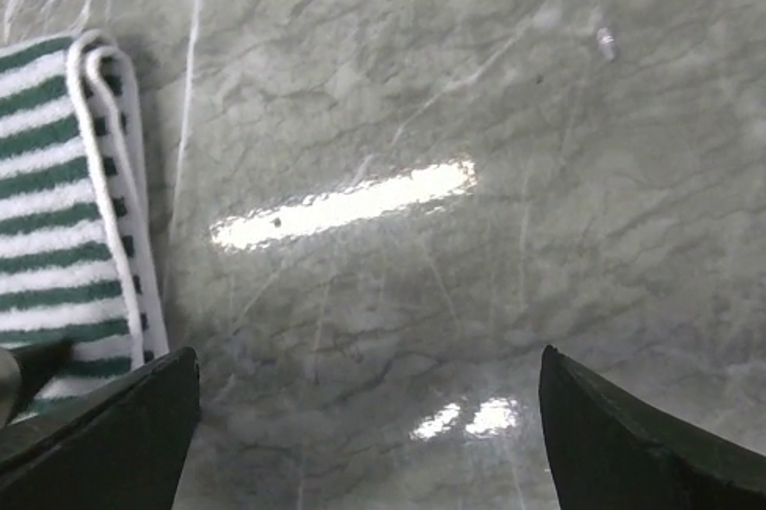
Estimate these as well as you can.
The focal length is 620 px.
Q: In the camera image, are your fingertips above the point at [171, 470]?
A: yep
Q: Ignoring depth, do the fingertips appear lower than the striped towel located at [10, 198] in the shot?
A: yep
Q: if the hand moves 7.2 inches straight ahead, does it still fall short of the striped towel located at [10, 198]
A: nope
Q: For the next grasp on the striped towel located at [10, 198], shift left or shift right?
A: left
